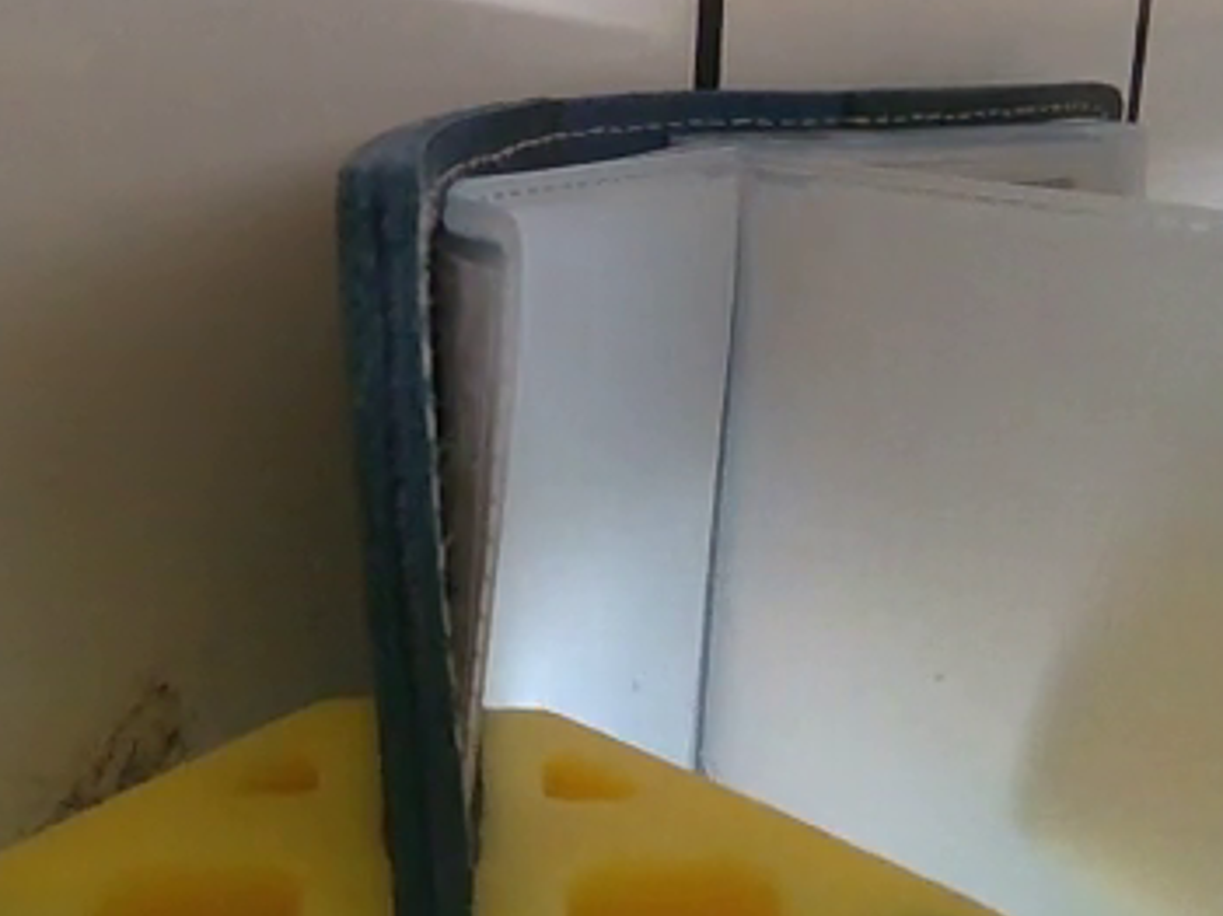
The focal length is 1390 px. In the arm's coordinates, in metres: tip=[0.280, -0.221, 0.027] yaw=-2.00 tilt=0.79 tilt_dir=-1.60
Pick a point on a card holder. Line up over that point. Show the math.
Card holder: pixel (396, 337)
Going straight down, the gripper lands at: (267, 679)
Gap right in the image ≈ -0.007 m (measured in the arm's xy plane; from this camera angle, the point appears right of the landing spot)
Gap up in the image ≈ 0.033 m
Image right, in the arm's axes = (cos(yaw), sin(yaw)) = (cos(-2.00), sin(-2.00)) = (-0.416, -0.909)
Image up, in the arm's axes = (-sin(yaw), cos(yaw)) = (0.909, -0.416)
Move = gap right × image right + gap up × image up = -0.007 × (-0.416, -0.909) + 0.033 × (0.909, -0.416) = (0.033, -0.007) m
Goal = tip + move = (0.280, -0.221) + (0.033, -0.007) = (0.313, -0.228) m
Distance to move = √(0.033² + (-0.007)²) = 0.034 m
Lined up already (within 0.02 m)? 0.034 ≥ 0.02, so no
